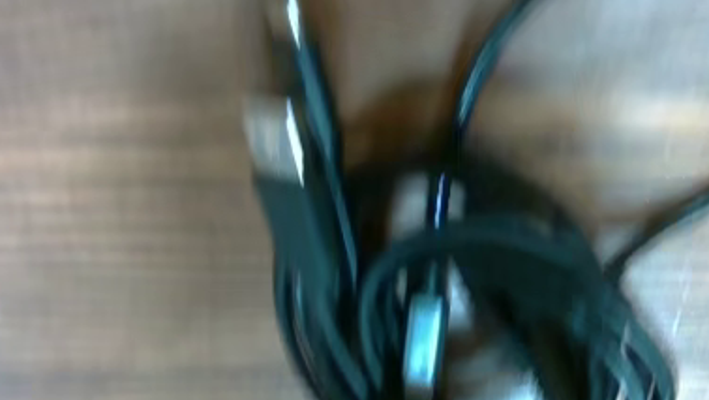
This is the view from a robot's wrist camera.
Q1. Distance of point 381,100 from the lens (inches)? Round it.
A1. About 5 inches from the camera.

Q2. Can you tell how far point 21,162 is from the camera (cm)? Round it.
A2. About 16 centimeters.

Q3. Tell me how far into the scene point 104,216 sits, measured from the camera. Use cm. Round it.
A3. About 16 centimeters.

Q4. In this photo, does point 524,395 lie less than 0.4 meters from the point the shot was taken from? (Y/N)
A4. Y

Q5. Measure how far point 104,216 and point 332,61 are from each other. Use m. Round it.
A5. Approximately 0.07 meters.

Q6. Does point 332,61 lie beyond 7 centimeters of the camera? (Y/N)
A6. Y

